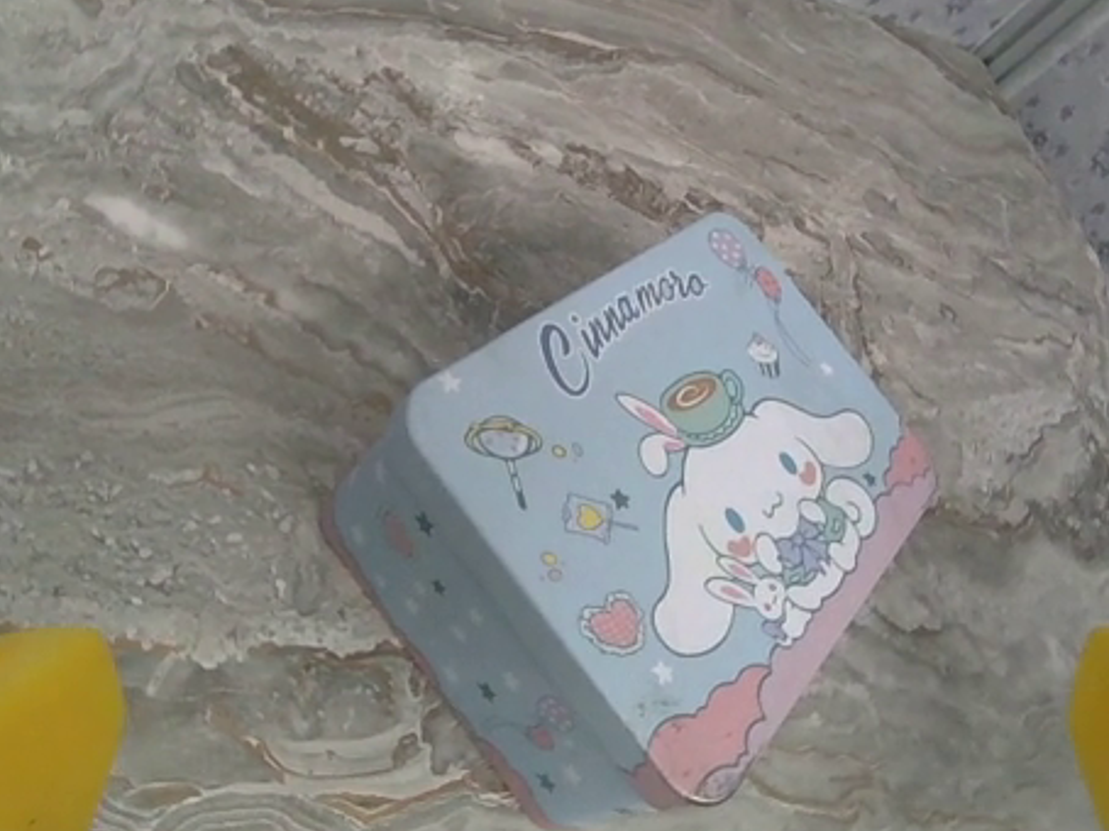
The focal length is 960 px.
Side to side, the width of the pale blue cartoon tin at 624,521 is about 12.7 cm.
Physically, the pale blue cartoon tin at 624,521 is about 18.2 cm in length.
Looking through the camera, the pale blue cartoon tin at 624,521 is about 25.9 cm away.
